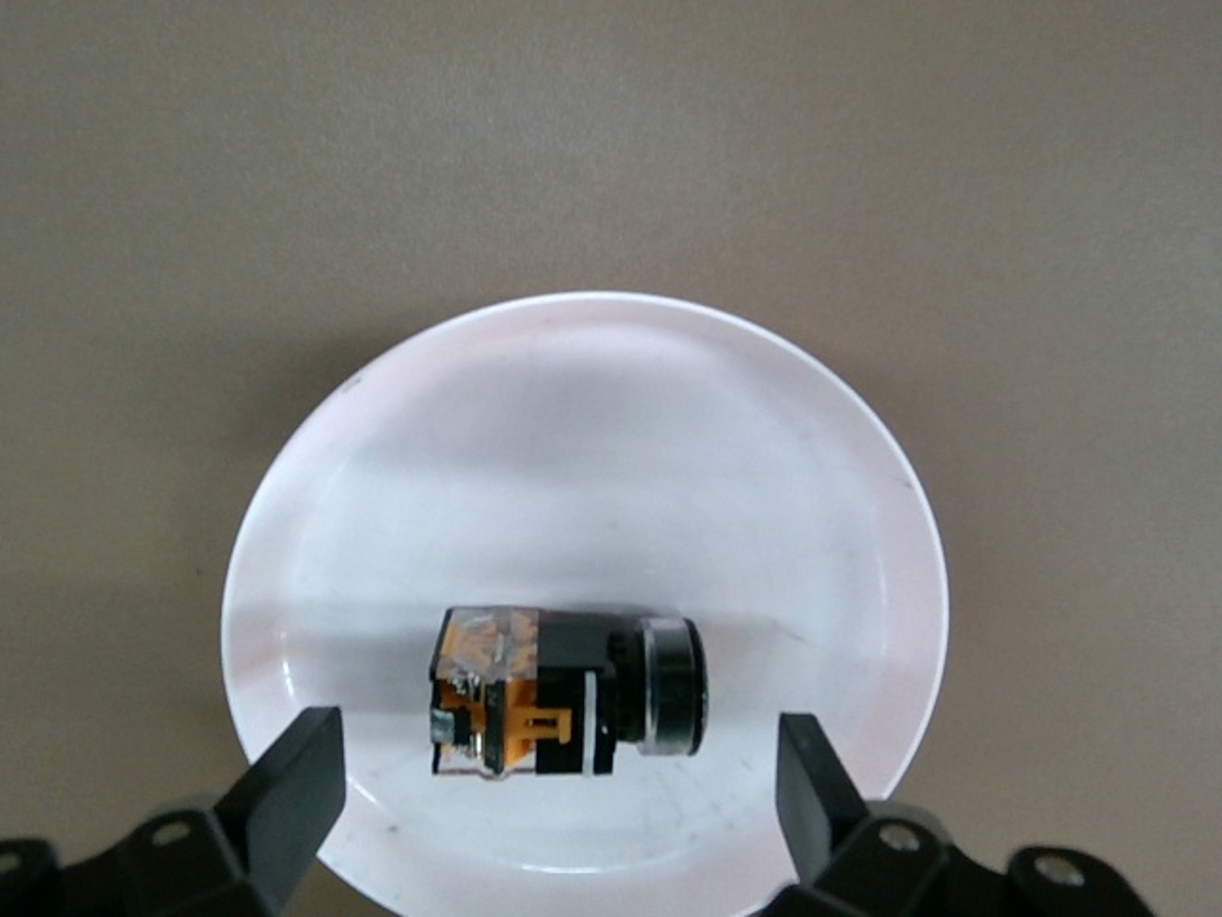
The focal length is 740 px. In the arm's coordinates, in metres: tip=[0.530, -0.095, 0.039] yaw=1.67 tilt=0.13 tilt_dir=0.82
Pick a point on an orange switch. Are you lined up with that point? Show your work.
Orange switch: at (566, 692)
Going straight down, the gripper lands at: (565, 704)
Error right in the picture ~ 0.000 m
Error up in the picture ~ 0.003 m
Picture right, in the arm's axes = (cos(yaw), sin(yaw)) = (cos(1.67), sin(1.67)) = (-0.099, 0.995)
Picture up, in the arm's axes = (-sin(yaw), cos(yaw)) = (-0.995, -0.099)
Move = error right * picture right + error up * picture up = 0.000 * (-0.099, 0.995) + 0.003 * (-0.995, -0.099) = (-0.003, 0.000) m
Target = tip + move = (0.530, -0.095) + (-0.003, 0.000) = (0.527, -0.095) m
Distance to move = sqrt((-0.003)**2 + 0.000**2) = 0.003 m
Lined up (within 0.02 m)? 0.003 < 0.02, so yes
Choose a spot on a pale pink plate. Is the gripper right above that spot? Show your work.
Pale pink plate: at (573, 423)
Going straight down, the gripper lands at: (565, 704)
Error right in the picture ~ 0.004 m
Error up in the picture ~ 0.062 m
Picture right, in the arm's axes = (cos(yaw), sin(yaw)) = (cos(1.67), sin(1.67)) = (-0.099, 0.995)
Picture up, in the arm's axes = (-sin(yaw), cos(yaw)) = (-0.995, -0.099)
Move = error right * picture right + error up * picture up = 0.004 * (-0.099, 0.995) + 0.062 * (-0.995, -0.099) = (-0.062, -0.002) m
Target = tip + move = (0.530, -0.095) + (-0.062, -0.002) = (0.468, -0.097) m
Distance to move = sqrt((-0.062)**2 + (-0.002)**2) = 0.062 m
Lined up (within 0.02 m)? 0.062 >= 0.02, so no
